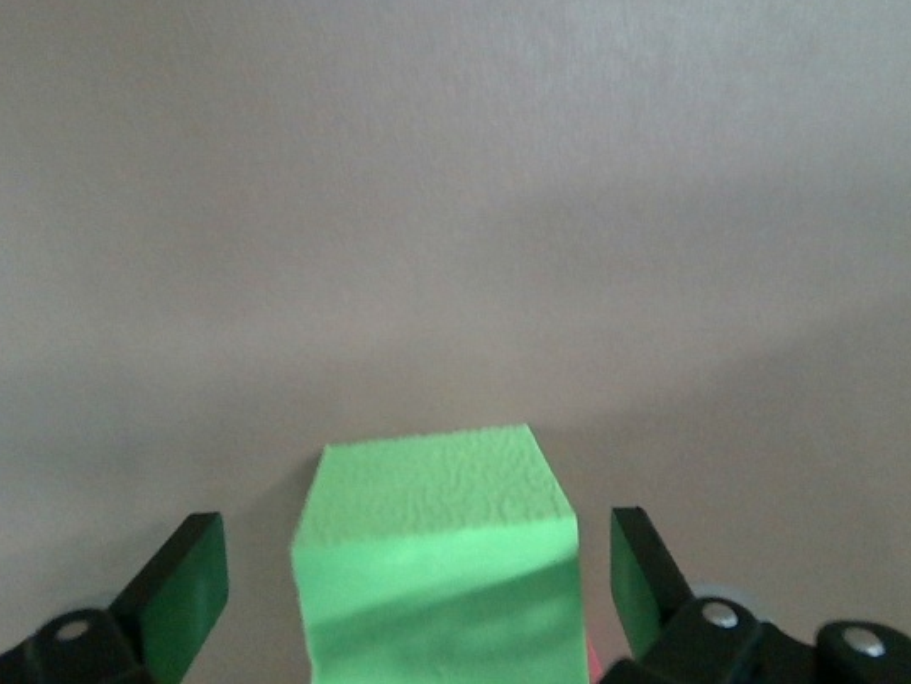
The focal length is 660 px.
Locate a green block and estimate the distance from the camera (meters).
[434, 551], 0.134 metres
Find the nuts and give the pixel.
no nuts in this image
